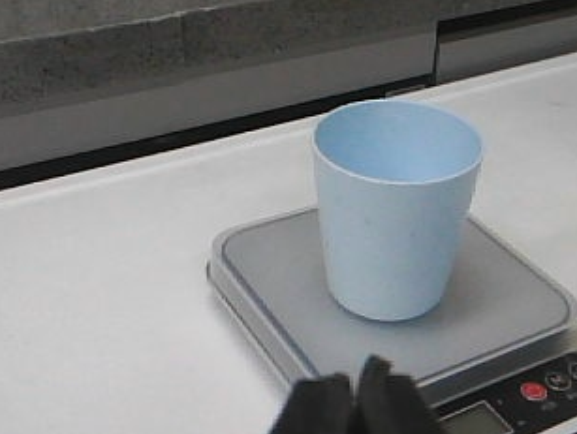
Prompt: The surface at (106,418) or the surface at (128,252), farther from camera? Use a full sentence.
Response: In terms of distance to the camera, between the surface at (106,418) and the surface at (128,252) the larger belongs to the surface at (128,252).

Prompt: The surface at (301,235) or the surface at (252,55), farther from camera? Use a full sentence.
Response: In terms of distance to the camera, between the surface at (301,235) and the surface at (252,55) the larger belongs to the surface at (252,55).

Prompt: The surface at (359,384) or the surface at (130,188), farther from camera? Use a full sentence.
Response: In terms of distance to the camera, between the surface at (359,384) and the surface at (130,188) the larger belongs to the surface at (130,188).

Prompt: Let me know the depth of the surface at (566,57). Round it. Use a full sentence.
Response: The camera depth at the surface at (566,57) is 79 cm.

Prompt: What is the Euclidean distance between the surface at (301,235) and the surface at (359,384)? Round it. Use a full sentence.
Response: The straight-line distance between the surface at (301,235) and the surface at (359,384) is 37 cm.

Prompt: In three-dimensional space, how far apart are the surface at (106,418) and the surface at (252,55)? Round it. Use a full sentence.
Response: Taking depth into account, the surface at (106,418) and the surface at (252,55) are 29 cm apart.

